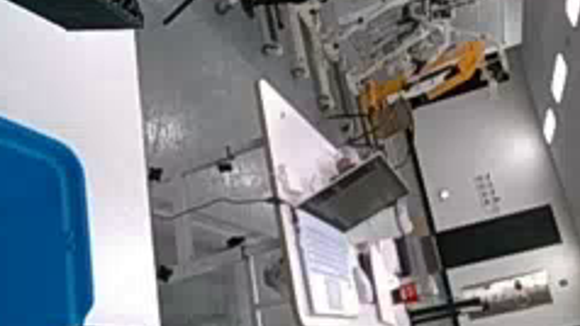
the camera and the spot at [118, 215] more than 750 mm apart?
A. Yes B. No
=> B
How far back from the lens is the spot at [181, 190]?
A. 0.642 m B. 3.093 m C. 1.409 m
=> C
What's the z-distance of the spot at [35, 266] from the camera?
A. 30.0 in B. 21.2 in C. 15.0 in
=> C
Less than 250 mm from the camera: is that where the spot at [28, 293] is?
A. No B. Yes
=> A
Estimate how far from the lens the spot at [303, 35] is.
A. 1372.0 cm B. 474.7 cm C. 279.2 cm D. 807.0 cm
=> B
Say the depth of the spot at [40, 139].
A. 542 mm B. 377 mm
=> B
